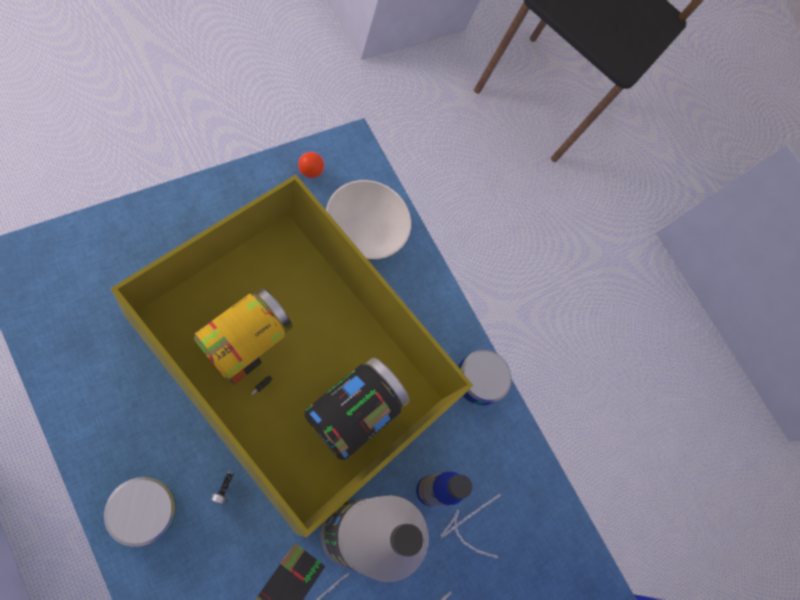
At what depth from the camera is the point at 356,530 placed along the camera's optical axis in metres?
0.669

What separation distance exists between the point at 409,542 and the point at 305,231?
1.814 feet

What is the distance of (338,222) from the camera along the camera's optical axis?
104.0 cm

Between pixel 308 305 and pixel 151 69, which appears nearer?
pixel 308 305

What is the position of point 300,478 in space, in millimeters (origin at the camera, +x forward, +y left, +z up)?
(900, 142, -255)

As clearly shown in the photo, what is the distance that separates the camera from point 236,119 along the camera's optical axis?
203.6 cm

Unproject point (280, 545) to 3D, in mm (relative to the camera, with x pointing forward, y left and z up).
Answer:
(868, 165, -339)

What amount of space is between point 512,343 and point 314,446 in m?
1.213

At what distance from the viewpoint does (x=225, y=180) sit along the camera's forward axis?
1022 mm

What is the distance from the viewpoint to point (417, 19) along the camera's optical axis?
217.7 cm

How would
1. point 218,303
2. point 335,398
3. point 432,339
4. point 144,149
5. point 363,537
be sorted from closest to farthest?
1. point 363,537
2. point 335,398
3. point 432,339
4. point 218,303
5. point 144,149

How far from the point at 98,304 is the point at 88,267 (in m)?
0.060

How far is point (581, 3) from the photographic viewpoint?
1.948 m

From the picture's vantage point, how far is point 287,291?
985 mm

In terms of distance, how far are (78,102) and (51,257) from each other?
1236 mm

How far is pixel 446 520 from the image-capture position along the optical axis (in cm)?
93.6

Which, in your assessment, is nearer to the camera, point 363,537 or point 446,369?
point 363,537
